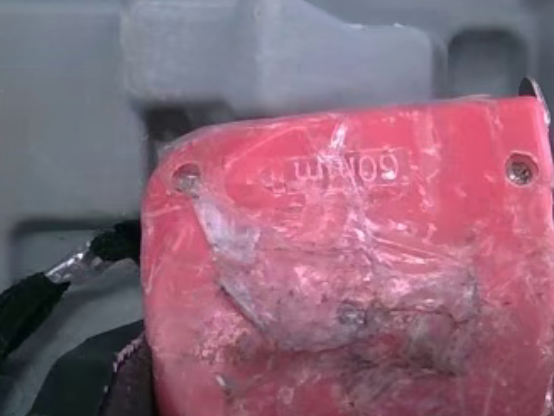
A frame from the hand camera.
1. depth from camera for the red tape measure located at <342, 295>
It's about 8.4 cm away.
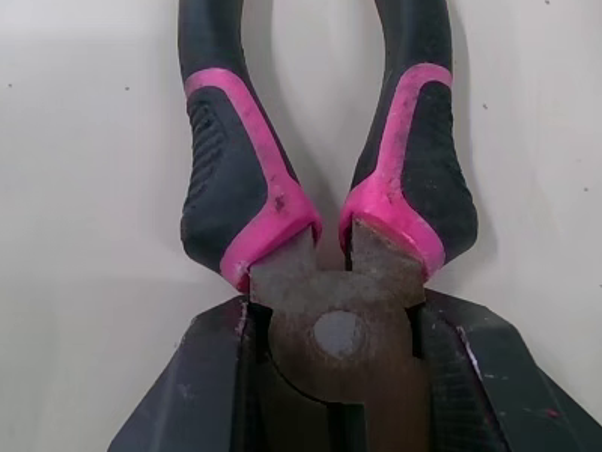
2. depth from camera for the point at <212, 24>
It's about 11.2 cm away.
